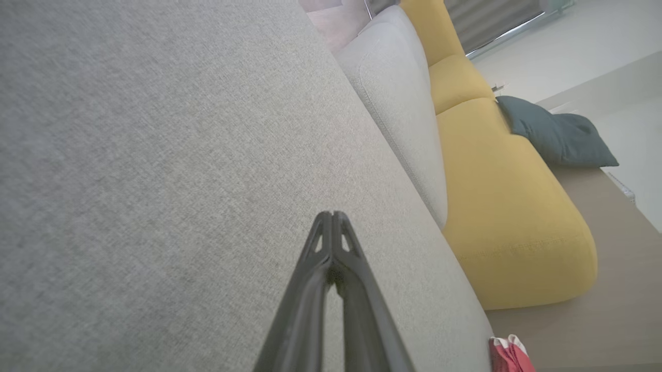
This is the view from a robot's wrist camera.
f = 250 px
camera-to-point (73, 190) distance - 97 mm
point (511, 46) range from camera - 2529 mm
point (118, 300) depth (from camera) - 99 mm
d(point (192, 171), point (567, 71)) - 2412 mm
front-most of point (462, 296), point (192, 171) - point (192, 171)
